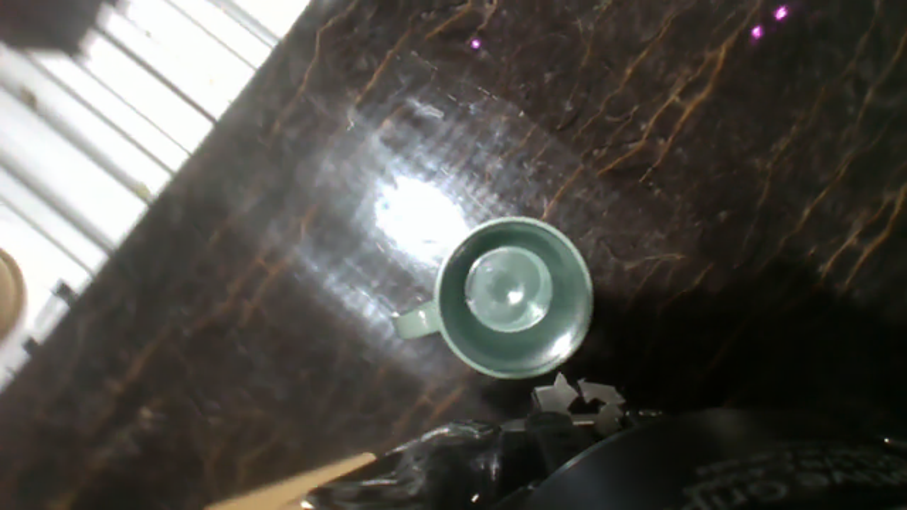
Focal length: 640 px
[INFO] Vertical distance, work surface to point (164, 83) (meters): 0.000
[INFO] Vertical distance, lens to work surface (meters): 0.430
